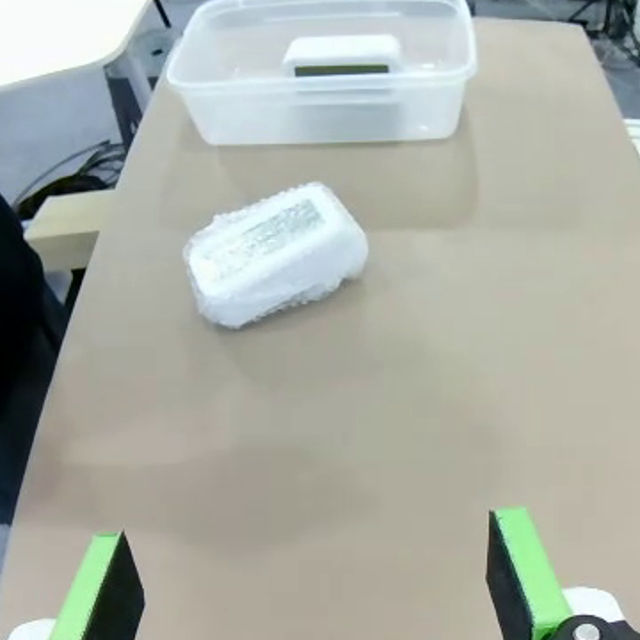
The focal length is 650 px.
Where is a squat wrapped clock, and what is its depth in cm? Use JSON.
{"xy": [272, 253], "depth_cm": 53.9}
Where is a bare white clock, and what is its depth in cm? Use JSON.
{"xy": [342, 54], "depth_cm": 67.6}
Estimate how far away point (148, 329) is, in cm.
59.3
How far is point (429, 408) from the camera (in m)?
0.514
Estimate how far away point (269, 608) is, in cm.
44.4
